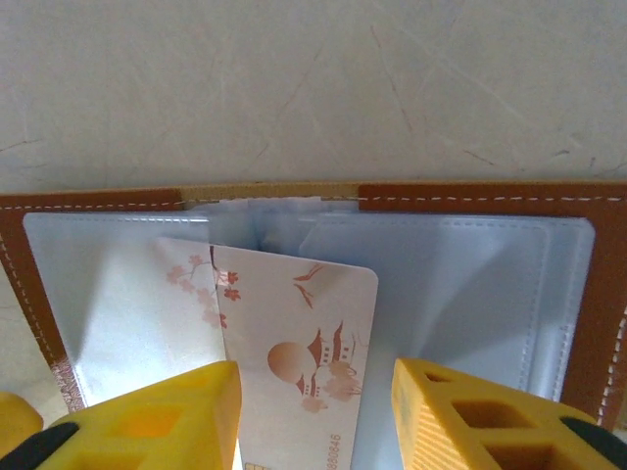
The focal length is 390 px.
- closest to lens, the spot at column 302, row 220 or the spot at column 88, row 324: spot at column 302, row 220
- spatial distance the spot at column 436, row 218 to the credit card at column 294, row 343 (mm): 45
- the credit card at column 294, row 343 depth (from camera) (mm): 94
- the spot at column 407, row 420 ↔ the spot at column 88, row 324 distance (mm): 87
